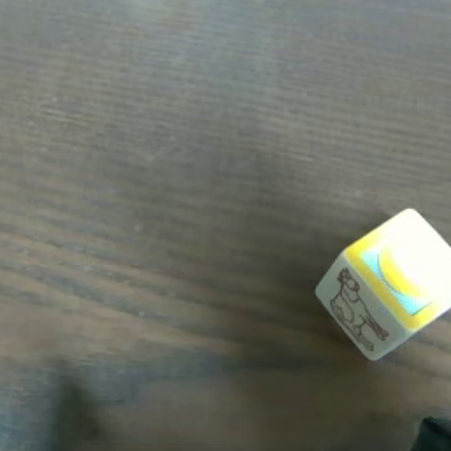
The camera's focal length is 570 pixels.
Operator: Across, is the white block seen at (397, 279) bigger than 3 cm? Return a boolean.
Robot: True
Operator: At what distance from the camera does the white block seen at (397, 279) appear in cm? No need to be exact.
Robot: Approximately 16 cm.
